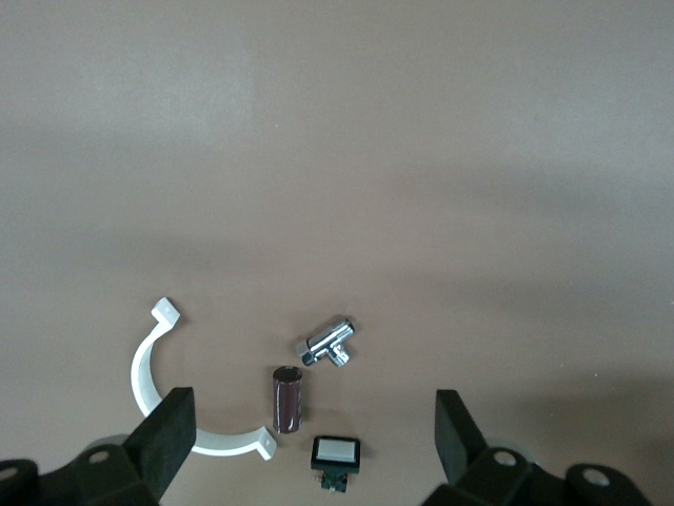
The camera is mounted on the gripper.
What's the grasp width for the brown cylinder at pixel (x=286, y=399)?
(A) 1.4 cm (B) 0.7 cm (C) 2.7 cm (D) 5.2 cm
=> C
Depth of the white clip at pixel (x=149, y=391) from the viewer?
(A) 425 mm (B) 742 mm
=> A
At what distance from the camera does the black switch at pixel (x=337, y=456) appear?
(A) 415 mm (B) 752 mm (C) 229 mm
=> A
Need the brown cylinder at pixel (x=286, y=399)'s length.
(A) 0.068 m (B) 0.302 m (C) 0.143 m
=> A
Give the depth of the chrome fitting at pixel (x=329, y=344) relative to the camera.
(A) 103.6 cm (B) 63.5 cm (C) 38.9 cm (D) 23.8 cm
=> C
